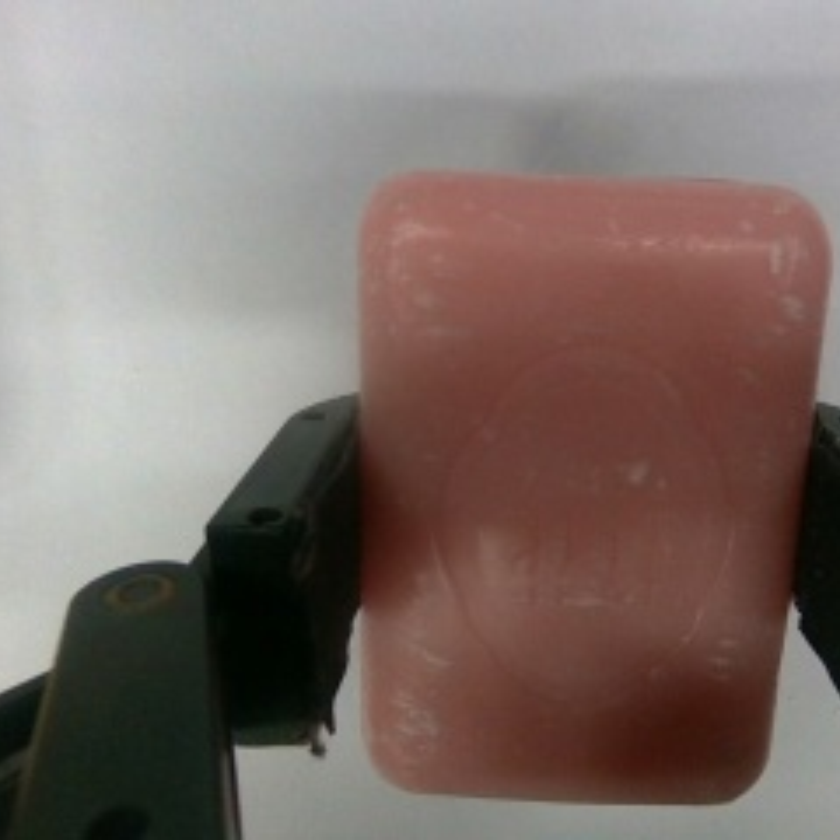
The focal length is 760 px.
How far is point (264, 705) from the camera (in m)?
0.07
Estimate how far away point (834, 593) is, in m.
0.08
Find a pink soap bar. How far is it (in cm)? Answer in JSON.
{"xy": [593, 309], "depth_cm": 7.2}
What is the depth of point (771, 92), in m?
0.14
